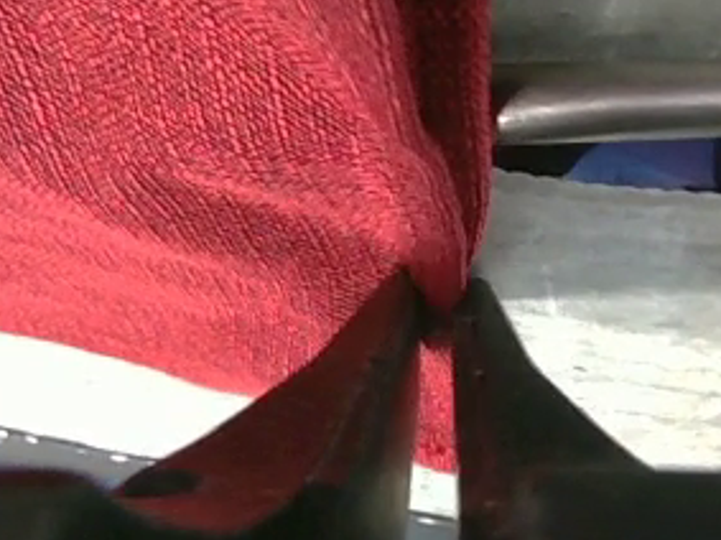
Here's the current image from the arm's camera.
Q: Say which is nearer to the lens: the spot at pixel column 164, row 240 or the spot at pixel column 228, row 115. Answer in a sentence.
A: In the comparison between the spot at pixel column 164, row 240 and the spot at pixel column 228, row 115, the closer to the camera is the spot at pixel column 228, row 115.
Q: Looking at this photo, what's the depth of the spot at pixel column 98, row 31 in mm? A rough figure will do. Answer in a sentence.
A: The spot at pixel column 98, row 31 sits 113 mm from the camera.
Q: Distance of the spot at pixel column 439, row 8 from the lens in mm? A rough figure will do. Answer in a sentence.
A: The camera is separated from the spot at pixel column 439, row 8 by 91 mm.
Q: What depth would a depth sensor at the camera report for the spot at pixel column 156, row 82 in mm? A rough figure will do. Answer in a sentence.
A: The distance from the camera to the spot at pixel column 156, row 82 is 119 mm.
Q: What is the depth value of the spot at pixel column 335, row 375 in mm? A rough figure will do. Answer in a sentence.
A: Looking through the camera, the spot at pixel column 335, row 375 is about 106 mm away.
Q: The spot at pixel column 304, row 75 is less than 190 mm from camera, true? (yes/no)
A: yes
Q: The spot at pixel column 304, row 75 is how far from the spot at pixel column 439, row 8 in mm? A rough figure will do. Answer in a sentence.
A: The distance separating the spot at pixel column 439, row 8 and the spot at pixel column 304, row 75 is roughly 22 mm.
